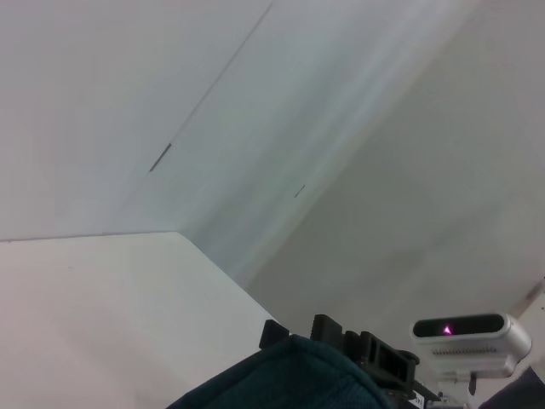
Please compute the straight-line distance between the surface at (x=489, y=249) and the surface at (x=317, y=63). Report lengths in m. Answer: 1.03 m
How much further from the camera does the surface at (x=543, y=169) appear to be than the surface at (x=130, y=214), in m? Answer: 0.84 m
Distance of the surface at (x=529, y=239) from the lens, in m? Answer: 1.53 m
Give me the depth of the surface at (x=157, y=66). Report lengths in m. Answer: 0.48 m
